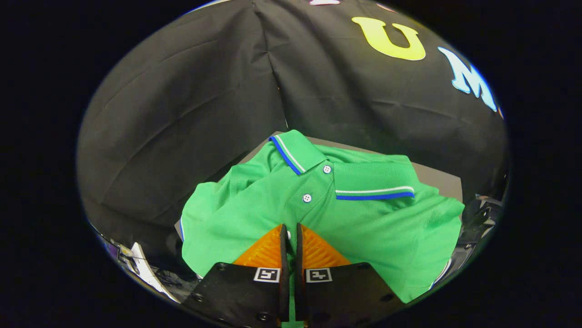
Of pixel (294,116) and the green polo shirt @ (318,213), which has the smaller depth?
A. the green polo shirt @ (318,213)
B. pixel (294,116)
A. the green polo shirt @ (318,213)
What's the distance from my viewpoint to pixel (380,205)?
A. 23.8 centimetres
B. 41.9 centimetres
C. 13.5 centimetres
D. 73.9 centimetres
C. 13.5 centimetres
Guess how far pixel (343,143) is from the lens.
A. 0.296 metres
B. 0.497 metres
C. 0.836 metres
C. 0.836 metres
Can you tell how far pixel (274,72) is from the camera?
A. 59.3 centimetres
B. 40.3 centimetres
A. 59.3 centimetres
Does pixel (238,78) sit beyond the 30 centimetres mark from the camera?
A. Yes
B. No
A. Yes
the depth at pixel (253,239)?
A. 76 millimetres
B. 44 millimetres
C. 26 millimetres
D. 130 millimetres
D. 130 millimetres
